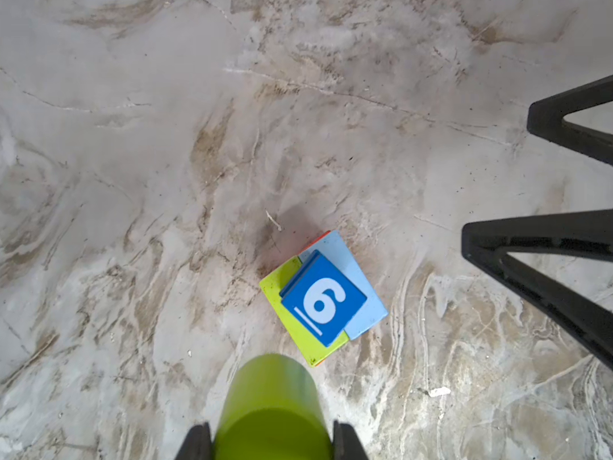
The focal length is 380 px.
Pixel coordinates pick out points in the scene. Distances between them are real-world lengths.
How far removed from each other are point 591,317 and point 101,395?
0.294 meters

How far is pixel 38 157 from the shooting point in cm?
28.2

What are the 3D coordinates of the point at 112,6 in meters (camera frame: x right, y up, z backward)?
(-0.155, 0.166, -0.295)

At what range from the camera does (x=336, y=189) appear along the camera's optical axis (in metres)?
0.295

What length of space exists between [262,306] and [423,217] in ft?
0.447

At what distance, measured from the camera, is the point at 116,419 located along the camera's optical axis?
0.271 meters

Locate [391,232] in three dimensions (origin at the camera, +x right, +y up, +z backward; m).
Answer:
(0.063, -0.002, -0.295)

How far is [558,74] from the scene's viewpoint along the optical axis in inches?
12.36

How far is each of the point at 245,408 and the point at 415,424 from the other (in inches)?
9.21

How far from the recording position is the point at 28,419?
26.6 centimetres

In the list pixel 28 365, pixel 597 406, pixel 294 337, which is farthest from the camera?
pixel 597 406

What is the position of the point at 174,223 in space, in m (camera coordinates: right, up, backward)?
(-0.102, 0.004, -0.285)

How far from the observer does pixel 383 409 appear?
0.934 feet

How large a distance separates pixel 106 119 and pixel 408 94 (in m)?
0.235

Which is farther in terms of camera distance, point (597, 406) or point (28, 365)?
point (597, 406)

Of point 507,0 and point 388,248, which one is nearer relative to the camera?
point 388,248

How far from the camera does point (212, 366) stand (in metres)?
0.279

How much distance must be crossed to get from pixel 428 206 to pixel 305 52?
0.481ft

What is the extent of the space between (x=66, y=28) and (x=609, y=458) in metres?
0.508

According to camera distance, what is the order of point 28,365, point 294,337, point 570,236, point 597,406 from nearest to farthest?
point 570,236, point 294,337, point 28,365, point 597,406

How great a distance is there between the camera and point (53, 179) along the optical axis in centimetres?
28.1

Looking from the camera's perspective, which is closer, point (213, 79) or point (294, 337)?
point (294, 337)

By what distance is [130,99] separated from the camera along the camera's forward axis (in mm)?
290
